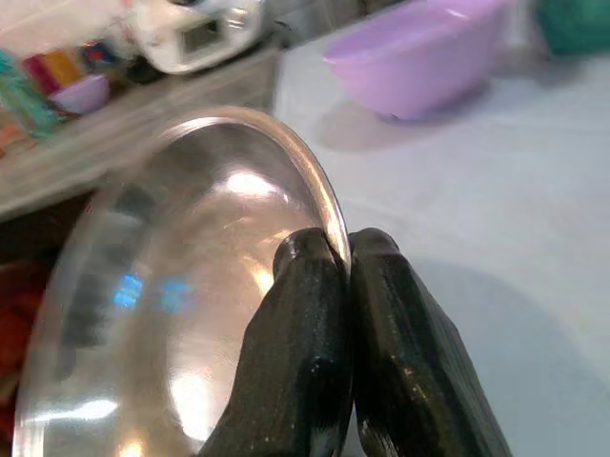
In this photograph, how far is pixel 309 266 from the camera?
75mm

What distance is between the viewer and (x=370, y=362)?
6.4cm

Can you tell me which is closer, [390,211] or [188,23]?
[390,211]

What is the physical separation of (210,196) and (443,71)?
16.7cm

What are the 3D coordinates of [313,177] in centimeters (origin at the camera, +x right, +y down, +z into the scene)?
(0.2, -1.1, 9.5)

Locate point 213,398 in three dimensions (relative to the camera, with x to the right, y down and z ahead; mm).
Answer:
(-36, 68, 151)

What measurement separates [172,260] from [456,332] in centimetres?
14.3

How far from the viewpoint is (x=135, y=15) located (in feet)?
2.710

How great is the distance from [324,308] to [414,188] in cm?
17.7

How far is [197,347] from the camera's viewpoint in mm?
162

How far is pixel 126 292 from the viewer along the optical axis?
7.24 inches

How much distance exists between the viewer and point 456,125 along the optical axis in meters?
0.266

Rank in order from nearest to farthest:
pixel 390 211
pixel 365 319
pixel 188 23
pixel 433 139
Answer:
1. pixel 365 319
2. pixel 390 211
3. pixel 433 139
4. pixel 188 23

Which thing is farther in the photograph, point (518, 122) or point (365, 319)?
point (518, 122)

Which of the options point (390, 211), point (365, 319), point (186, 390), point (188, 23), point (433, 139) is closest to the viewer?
point (365, 319)

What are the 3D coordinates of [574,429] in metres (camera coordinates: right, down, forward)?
(0.076, 0.058, 0.108)

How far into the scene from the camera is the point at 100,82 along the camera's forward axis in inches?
36.90

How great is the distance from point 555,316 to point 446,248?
0.178 feet

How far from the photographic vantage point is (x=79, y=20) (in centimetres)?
102.5

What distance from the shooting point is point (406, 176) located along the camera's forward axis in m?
0.241

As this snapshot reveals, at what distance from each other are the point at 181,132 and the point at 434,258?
0.123 meters

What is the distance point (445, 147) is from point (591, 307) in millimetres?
141

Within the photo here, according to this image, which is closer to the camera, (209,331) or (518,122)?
(209,331)
